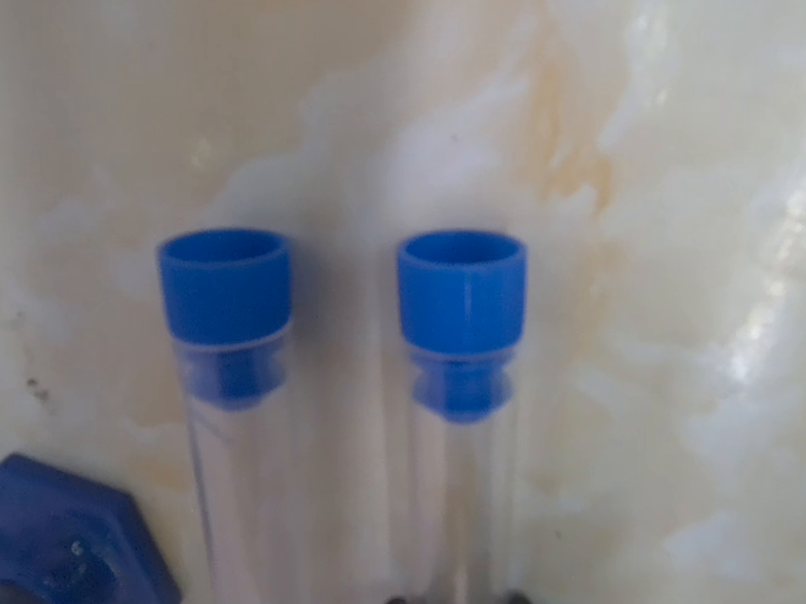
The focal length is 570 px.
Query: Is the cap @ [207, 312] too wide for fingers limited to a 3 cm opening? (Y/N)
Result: N
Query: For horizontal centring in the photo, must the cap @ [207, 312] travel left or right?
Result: right
